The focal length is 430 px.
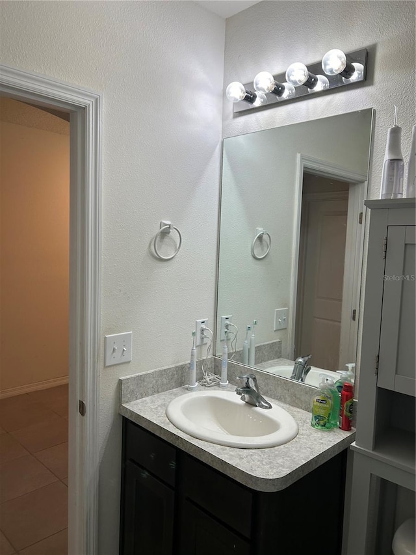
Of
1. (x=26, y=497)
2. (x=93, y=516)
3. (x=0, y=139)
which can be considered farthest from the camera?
(x=0, y=139)

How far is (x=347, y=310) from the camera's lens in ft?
5.40

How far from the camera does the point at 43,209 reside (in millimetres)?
3836

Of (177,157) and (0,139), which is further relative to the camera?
(0,139)

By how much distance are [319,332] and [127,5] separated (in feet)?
4.77

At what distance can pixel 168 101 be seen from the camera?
1.80 meters

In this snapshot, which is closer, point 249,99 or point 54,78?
point 54,78

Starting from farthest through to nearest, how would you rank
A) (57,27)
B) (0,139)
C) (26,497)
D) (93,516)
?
(0,139)
(26,497)
(93,516)
(57,27)

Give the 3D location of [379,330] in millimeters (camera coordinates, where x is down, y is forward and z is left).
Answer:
(158, 1299, -515)

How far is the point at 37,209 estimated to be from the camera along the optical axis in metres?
3.80

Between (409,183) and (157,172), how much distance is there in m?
0.96

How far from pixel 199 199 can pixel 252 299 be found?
52 cm

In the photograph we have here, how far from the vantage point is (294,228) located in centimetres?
183

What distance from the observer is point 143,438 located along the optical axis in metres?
1.67

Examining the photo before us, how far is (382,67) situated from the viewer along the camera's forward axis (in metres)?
1.51

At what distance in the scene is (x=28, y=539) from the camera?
2.11 metres

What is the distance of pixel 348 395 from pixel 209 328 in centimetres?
75

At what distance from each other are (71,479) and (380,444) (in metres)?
1.18

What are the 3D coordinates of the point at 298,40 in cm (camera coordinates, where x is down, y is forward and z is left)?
(-95, 174, -36)

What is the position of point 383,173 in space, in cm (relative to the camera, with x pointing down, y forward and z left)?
(-33, 139, -56)

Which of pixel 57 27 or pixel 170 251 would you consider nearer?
pixel 57 27

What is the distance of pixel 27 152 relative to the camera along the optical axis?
12.1ft

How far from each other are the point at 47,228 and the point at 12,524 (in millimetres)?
2421
